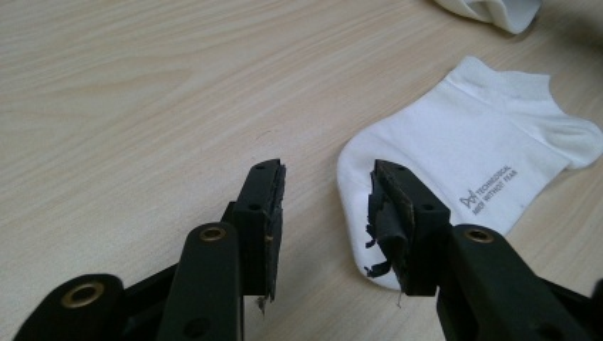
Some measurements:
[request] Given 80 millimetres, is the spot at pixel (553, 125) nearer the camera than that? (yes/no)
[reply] No
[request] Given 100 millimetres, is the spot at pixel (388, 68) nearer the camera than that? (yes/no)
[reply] No
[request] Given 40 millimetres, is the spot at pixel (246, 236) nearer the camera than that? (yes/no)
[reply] No
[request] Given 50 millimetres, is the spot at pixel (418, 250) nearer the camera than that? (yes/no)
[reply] No
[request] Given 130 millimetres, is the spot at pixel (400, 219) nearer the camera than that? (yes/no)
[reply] Yes
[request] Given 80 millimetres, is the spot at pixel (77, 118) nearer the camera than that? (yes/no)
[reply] No
